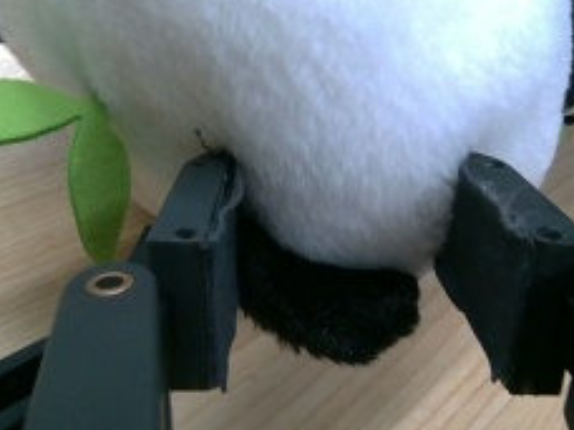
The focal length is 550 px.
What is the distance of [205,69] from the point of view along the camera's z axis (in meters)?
0.10

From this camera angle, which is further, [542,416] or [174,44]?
[542,416]

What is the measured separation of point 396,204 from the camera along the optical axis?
0.09 metres

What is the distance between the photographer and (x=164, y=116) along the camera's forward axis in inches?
3.80

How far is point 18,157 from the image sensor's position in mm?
166

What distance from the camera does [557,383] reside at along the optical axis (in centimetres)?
8.1

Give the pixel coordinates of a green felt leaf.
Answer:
(36,132)

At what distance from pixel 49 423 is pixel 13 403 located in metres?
0.02

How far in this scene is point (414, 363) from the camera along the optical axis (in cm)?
15.9

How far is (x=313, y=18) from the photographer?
9.1 cm

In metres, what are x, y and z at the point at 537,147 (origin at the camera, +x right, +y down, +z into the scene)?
(0.047, -0.013, 0.101)

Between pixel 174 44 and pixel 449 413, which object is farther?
pixel 449 413

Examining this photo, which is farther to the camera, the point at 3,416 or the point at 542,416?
the point at 542,416

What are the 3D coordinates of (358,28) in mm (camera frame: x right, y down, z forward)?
(12, -32, 92)

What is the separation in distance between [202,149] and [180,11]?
2.5 centimetres

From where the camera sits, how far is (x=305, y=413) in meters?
0.14

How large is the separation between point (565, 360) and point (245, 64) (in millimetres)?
68

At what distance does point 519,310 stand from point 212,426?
8.7cm
